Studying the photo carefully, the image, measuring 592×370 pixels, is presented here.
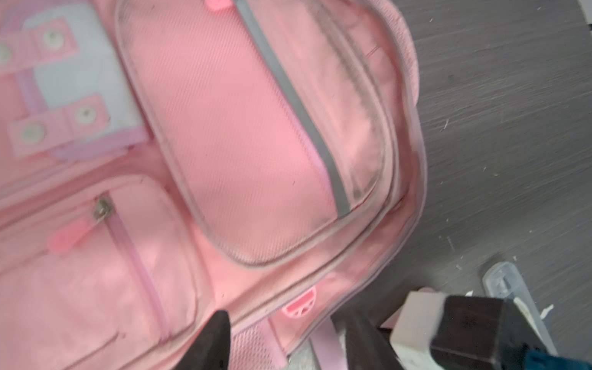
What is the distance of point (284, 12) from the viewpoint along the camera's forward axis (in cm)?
21.4

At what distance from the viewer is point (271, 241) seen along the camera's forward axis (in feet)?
0.611

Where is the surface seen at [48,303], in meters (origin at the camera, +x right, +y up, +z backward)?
(-0.147, -0.066, -0.148)

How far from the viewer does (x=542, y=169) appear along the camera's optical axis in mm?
360

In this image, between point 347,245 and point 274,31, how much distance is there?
0.171m

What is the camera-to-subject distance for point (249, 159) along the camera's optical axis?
0.188 meters

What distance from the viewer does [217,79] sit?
0.640ft

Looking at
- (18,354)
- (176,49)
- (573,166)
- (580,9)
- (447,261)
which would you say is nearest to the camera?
(18,354)

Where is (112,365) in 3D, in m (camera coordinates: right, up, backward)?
(-0.112, -0.102, -0.153)

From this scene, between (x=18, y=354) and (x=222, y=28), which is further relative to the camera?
(x=222, y=28)

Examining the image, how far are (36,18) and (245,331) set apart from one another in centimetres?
25.3

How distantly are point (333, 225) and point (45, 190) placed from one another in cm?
19.3

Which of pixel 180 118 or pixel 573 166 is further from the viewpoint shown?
pixel 573 166

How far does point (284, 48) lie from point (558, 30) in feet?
1.575

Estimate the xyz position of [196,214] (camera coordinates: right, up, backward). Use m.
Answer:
(-0.069, -0.019, -0.176)

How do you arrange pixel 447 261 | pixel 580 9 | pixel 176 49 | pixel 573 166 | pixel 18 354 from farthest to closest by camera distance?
1. pixel 580 9
2. pixel 573 166
3. pixel 447 261
4. pixel 176 49
5. pixel 18 354

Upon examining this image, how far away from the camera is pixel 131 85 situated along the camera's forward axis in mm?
178

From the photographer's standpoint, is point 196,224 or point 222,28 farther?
point 222,28

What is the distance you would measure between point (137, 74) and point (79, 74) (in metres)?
0.037

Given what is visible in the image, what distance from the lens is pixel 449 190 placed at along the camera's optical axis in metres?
0.316

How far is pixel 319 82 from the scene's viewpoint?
0.211 metres

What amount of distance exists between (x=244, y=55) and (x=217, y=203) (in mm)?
113

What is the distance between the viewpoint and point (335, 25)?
0.221 meters
